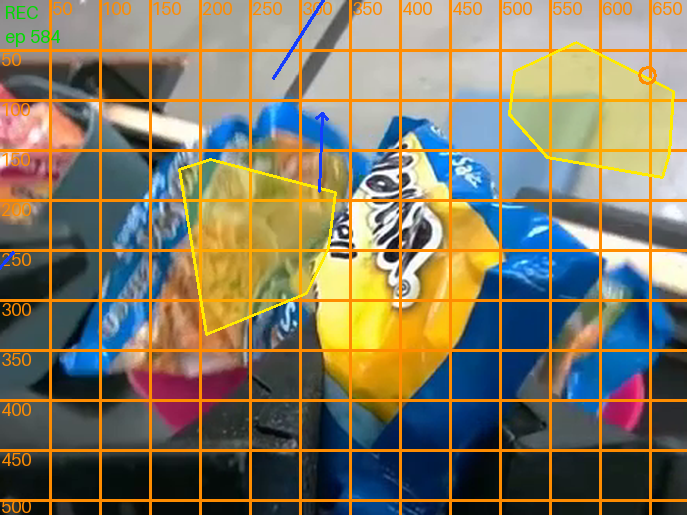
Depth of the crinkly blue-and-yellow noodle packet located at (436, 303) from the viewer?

Approx. 7.0 centimeters.

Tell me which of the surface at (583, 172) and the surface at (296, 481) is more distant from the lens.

The surface at (583, 172).

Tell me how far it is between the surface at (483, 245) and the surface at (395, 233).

Approx. 2.1 centimeters.

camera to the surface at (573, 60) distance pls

Approx. 124.4 centimeters.

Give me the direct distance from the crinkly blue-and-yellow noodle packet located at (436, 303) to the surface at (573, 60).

Approx. 138.6 centimeters.

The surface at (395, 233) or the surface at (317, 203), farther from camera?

The surface at (317, 203).

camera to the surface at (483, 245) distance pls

Approx. 7.0 centimeters.

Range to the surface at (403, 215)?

Approx. 8.9 centimeters.

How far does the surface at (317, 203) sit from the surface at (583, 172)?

Approx. 112.8 centimeters.

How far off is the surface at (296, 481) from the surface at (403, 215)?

Approx. 4.7 centimeters.

